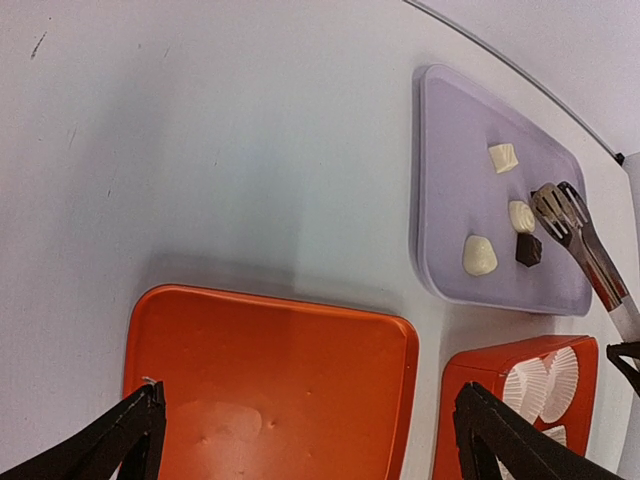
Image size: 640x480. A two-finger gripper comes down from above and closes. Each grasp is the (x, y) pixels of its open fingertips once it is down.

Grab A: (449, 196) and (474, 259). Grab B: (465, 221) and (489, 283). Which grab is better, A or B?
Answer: B

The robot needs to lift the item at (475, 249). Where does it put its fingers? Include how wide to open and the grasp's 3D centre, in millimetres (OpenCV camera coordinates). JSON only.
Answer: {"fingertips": [[446, 243], [500, 276]], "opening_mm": 74, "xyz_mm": [138, 22, 262]}

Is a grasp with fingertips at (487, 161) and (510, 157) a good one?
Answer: Yes

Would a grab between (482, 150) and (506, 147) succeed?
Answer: Yes

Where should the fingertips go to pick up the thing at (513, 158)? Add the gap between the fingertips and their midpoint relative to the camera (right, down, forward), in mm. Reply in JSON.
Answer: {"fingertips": [[498, 185], [500, 137]], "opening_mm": 61, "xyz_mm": [191, -74, 301]}

